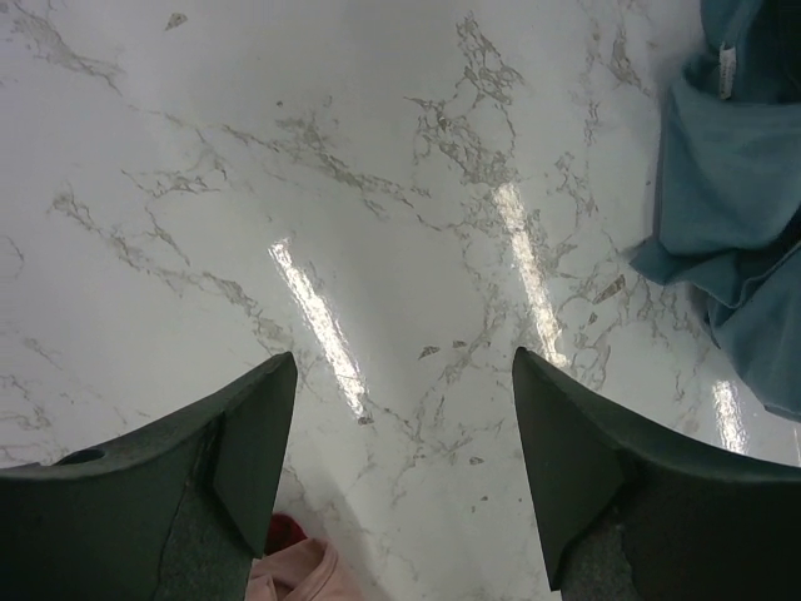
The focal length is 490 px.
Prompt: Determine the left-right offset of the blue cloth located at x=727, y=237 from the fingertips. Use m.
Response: 0.187 m right

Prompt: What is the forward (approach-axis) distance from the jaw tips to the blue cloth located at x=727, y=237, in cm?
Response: 12.6 cm

